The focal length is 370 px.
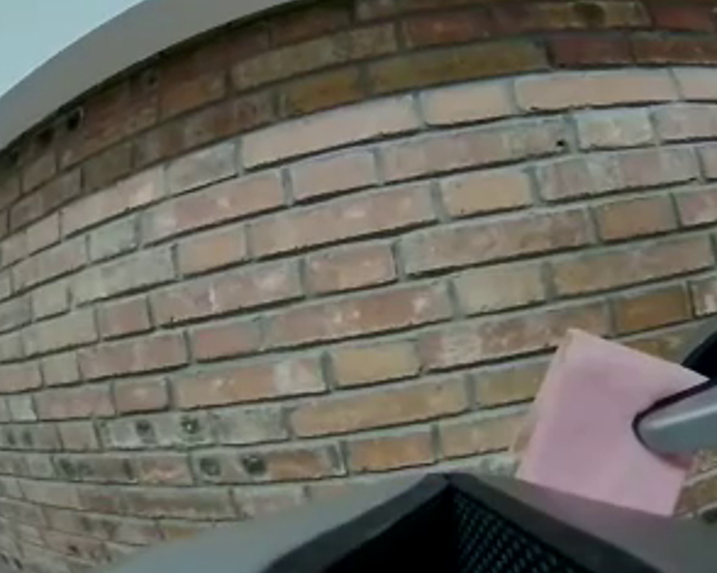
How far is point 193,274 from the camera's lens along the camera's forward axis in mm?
500

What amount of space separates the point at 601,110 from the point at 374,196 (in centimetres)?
31.1

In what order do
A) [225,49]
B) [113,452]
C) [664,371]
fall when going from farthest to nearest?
[113,452], [225,49], [664,371]

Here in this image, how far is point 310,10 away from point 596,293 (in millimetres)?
541

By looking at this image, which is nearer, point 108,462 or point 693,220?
point 693,220

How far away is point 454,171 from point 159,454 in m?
0.590

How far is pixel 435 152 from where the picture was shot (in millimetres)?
426

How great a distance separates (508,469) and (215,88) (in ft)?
2.137

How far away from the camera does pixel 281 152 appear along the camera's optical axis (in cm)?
47.0

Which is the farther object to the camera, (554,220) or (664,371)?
(554,220)

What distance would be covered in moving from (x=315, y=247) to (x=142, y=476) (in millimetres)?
470

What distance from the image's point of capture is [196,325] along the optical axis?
506mm

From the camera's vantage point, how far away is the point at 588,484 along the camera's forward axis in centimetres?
16.3

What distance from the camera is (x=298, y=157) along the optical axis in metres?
0.466

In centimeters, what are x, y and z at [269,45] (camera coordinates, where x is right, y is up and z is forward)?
(-13.5, 33.5, 47.3)

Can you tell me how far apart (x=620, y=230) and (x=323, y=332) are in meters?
0.392

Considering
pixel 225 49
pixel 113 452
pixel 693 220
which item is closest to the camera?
pixel 693 220

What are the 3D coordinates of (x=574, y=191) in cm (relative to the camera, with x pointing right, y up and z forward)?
(25.6, 11.9, 38.8)

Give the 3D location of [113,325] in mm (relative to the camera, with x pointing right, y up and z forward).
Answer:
(-380, -56, 538)

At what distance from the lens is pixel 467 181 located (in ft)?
1.371

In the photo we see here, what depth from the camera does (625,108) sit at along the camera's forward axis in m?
0.369

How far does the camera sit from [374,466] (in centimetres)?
44.7

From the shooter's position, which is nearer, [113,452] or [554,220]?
[554,220]
